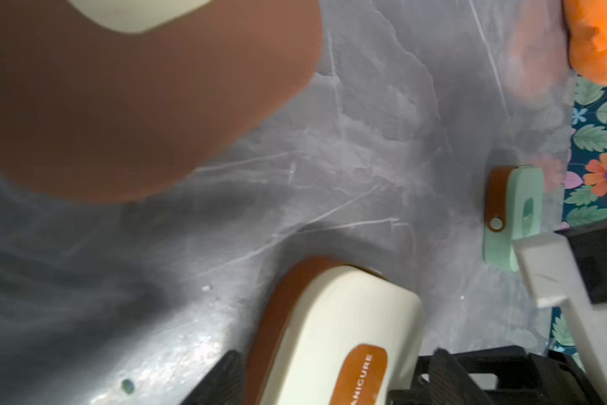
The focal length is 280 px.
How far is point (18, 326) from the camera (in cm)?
8.0
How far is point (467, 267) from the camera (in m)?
0.289
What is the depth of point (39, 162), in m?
0.062
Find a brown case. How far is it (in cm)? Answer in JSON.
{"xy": [105, 103], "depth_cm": 6.8}
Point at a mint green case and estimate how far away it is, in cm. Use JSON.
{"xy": [515, 212], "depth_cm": 29.1}
